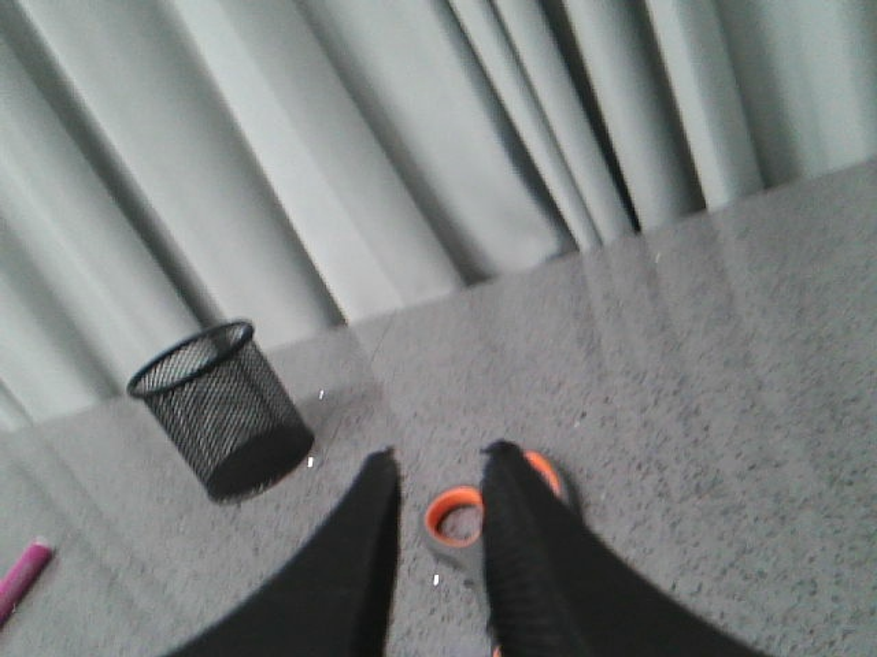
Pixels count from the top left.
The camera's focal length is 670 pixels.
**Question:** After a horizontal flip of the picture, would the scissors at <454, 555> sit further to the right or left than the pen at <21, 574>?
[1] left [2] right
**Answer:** [1] left

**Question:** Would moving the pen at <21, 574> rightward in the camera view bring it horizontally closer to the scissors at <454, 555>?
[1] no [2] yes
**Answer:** [2] yes

